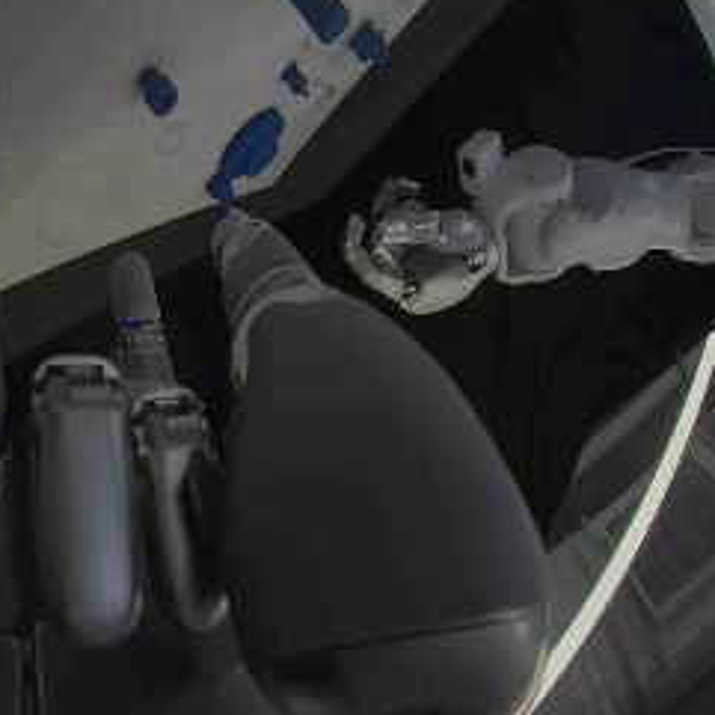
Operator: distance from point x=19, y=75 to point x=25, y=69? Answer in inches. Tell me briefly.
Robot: Approximately 0.1 in.
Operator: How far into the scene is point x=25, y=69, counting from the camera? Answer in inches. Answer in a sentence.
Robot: The camera is 3.0 in from point x=25, y=69.
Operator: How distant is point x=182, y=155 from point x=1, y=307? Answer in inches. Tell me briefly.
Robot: 5.7 in or so.
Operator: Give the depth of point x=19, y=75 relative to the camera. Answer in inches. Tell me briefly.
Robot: 3.0 in.
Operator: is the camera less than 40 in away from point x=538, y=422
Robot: Nope.
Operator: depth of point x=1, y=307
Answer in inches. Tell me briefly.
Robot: Somewhere near 7.1 in.
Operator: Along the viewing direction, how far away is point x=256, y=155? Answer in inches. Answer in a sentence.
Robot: I'd say 11.5 in.
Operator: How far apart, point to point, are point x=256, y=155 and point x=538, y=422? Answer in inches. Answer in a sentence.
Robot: They're about 46.6 in apart.
